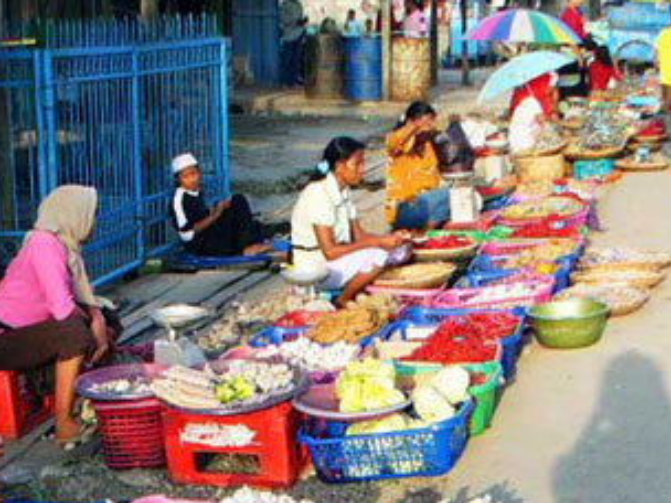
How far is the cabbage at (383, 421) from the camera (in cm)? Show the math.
Opposite edges: (346, 431), (413, 420)
Real size ≈ 28.5 cm
Apparent size = √((413 - 346)² + (431 - 420)²) = 68 px
Focal length ≈ 1260 px
Depth = focal length · real size / apparent size = 1260 · 28.5 / 68 = 528.1 cm
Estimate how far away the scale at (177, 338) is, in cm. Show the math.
Opposite edges: (180, 303), (180, 366)
Real size ≈ 30.9 cm
Apparent size = 366 - 303 = 63 px
Depth = focal length · real size / apparent size = 1260 · 30.9 / 63 = 618.0 cm
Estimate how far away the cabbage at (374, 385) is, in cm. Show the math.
Opposite edges: (335, 395), (405, 395)
Real size ≈ 29.9 cm
Apparent size = 405 - 335 = 70 px
Depth = focal length · real size / apparent size = 1260 · 29.9 / 70 = 538.2 cm
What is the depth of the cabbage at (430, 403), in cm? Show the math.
Opposite edges: (412, 406), (454, 406)
Real size ≈ 18.0 cm
Apparent size = 454 - 412 = 42 px
Depth = focal length · real size / apparent size = 1260 · 18.0 / 42 = 540.0 cm
